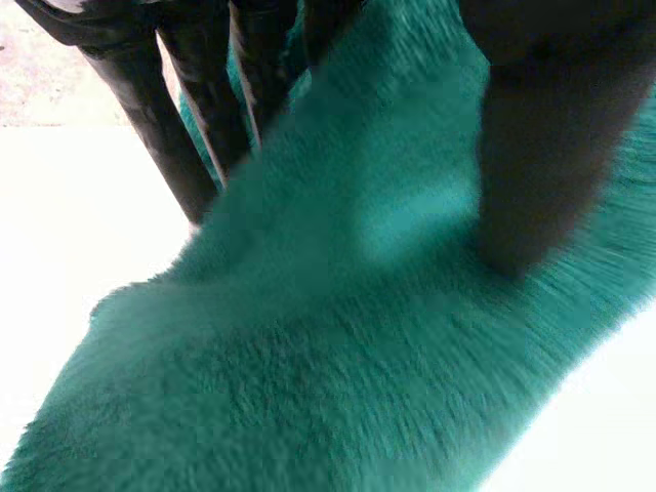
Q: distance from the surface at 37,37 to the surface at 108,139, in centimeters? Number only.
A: 18.5
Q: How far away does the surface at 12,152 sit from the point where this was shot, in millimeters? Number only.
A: 420
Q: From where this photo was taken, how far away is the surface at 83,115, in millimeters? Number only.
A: 585
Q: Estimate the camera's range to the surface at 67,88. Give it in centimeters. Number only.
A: 56.5
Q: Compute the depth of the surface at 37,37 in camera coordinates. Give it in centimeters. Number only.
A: 53.0
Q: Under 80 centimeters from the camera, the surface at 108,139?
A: yes
